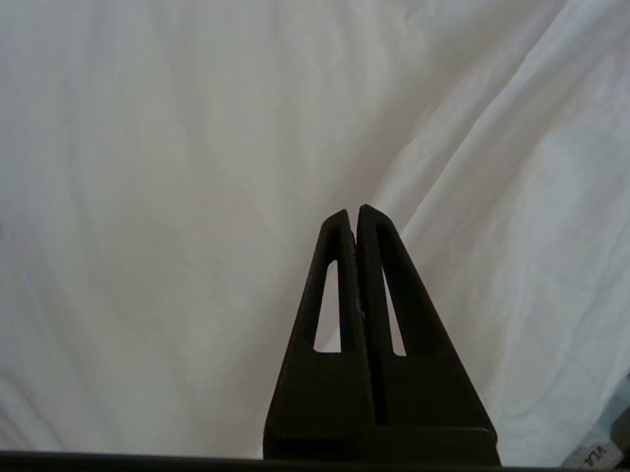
the white duvet at column 125, row 164 camera distance (cm):
27.2
the spot at pixel column 201, row 329 camera depth (cm):
25.3
more remote of the spot at pixel column 2, row 222 and the spot at pixel column 436, row 76:
spot at pixel column 436, row 76
line length the spot at pixel column 201, row 329 to the white duvet at column 125, row 164 (cm):
11.5
the spot at pixel column 243, row 269 depth value (cm):
26.4
the spot at pixel column 436, row 76 to the spot at pixel column 243, row 269 dist (cm):
19.1
the spot at pixel column 278, row 178 depth value (cm):
27.9
